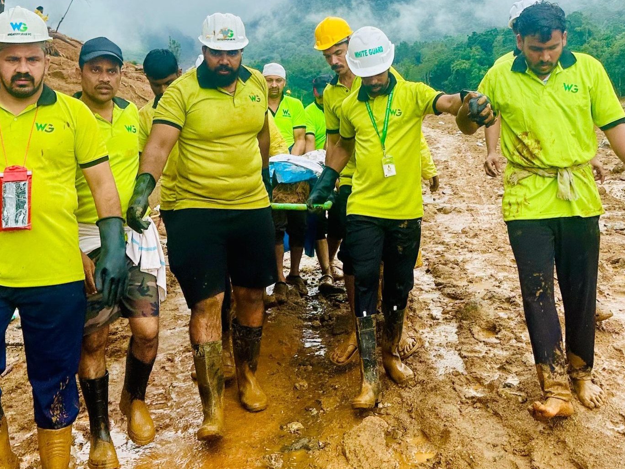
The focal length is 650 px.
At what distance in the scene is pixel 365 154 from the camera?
153 inches

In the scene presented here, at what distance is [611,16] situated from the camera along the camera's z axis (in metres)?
59.2

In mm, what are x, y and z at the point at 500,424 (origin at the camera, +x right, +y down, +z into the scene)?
(995, 1008, 3418)

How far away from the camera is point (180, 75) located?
4.38 m

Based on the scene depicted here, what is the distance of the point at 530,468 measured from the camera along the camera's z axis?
9.87 feet

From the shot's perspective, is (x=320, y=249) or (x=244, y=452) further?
(x=320, y=249)

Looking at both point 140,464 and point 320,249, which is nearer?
point 140,464

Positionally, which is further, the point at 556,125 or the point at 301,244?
the point at 301,244

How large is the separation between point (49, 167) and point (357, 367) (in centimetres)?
259

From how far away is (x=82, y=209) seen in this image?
322 centimetres

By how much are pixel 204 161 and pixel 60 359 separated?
128 cm

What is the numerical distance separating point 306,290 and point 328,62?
229 centimetres

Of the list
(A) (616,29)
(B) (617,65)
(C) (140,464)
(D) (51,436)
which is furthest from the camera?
(A) (616,29)

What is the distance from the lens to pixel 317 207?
4157 mm

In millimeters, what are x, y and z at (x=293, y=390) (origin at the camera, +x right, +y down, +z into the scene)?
(-128, 1039, 4289)

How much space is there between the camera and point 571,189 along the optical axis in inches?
133

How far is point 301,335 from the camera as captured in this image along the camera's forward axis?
5.29 metres

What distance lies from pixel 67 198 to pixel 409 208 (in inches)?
77.2

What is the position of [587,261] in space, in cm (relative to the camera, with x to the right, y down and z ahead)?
(147, 15, 346)

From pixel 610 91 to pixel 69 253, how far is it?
2833mm

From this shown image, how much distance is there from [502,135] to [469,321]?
6.08 ft

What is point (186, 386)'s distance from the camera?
174 inches

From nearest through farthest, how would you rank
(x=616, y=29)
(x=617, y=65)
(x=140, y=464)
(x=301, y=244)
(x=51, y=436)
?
1. (x=51, y=436)
2. (x=140, y=464)
3. (x=301, y=244)
4. (x=617, y=65)
5. (x=616, y=29)
